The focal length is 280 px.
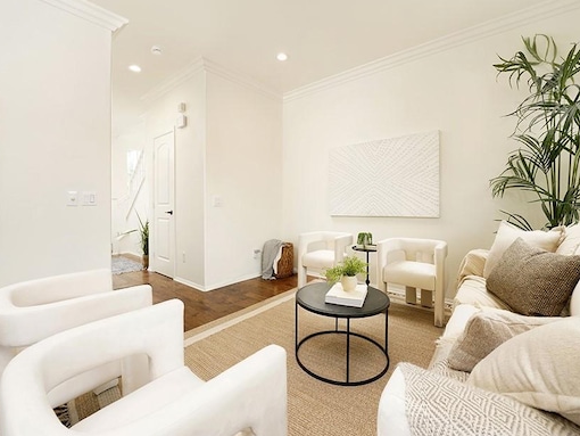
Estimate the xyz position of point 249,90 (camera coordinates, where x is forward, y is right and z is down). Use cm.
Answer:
(376, -54, -177)

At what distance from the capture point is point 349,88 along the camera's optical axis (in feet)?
11.4

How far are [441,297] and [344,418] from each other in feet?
4.42

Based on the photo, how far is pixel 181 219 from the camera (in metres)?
3.78

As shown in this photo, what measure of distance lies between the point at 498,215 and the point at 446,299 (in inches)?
38.7

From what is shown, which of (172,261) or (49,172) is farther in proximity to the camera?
(172,261)

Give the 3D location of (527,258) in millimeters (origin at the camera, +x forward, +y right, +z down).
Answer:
(1399, 1252, 211)

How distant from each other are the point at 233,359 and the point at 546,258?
190 cm

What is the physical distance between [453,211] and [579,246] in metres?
1.47

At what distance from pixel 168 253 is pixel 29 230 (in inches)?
75.8

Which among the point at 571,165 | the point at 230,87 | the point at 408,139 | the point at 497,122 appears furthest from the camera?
the point at 230,87

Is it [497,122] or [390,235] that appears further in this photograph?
[390,235]

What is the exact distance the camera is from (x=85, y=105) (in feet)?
7.93

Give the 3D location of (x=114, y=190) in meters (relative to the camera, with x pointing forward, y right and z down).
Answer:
(6.14, -3.78, -0.62)

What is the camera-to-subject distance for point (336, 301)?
1.73m

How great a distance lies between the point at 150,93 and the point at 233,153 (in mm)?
1756

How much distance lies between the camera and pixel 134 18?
99.3 inches

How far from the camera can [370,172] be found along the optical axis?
10.8 feet

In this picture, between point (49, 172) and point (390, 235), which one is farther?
point (390, 235)

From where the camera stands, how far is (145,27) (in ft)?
8.69

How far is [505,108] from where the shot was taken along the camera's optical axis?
2425 millimetres

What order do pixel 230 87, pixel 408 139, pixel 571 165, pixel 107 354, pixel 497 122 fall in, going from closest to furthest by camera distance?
1. pixel 107 354
2. pixel 571 165
3. pixel 497 122
4. pixel 408 139
5. pixel 230 87

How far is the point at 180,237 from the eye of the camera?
12.5ft
